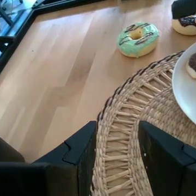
how far is the green donut at (138, 38) off the gripper line vertically in the hand cam
Measure in cm.
Answer: 4.9 cm up.
I want to know how far the green donut at (138, 38) is from the camera. Measure in cm.
Answer: 36.0 cm.
By how much, and which way, is the green donut at (138, 38) off to the side of the gripper? Measure in cm.
Answer: 7.3 cm to the right.
